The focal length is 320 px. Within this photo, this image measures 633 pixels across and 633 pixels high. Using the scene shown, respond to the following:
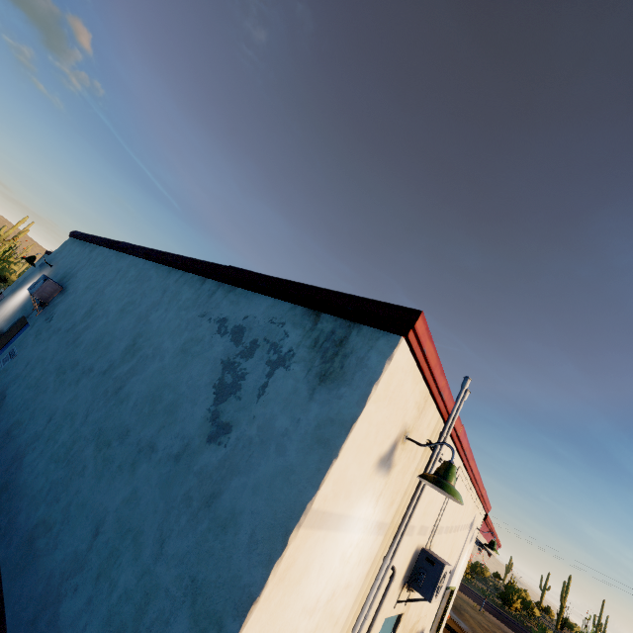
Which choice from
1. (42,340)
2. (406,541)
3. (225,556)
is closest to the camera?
(225,556)

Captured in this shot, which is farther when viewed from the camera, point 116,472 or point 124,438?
point 124,438

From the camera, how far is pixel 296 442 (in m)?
2.71

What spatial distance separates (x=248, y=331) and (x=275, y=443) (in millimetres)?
1491

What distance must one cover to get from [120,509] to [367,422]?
2.61m

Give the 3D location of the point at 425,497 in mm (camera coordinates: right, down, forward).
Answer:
(1593, 2631, 4613)

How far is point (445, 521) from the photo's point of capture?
604cm

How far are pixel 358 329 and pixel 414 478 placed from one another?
7.53 ft

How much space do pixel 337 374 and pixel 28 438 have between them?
195 inches

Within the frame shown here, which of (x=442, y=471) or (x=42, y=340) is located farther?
(x=42, y=340)

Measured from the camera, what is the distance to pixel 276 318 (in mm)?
3768

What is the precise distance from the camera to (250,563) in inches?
90.7

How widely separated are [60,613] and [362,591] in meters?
2.92

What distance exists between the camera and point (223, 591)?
2273 millimetres

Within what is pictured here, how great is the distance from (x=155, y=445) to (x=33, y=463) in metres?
2.30

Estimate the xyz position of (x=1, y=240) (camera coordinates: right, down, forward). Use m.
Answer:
(-37.54, -9.02, 37.72)

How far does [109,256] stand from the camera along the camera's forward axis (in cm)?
810

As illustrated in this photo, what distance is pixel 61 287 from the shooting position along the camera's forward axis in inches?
319

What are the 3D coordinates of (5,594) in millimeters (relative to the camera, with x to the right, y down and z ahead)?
(-3090, 2766, 3145)

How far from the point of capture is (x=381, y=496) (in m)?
3.34

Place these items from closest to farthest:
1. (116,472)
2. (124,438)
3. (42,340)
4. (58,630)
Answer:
1. (58,630)
2. (116,472)
3. (124,438)
4. (42,340)

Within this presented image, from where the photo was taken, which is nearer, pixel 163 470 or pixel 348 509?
pixel 348 509

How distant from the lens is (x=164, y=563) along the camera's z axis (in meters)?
2.60
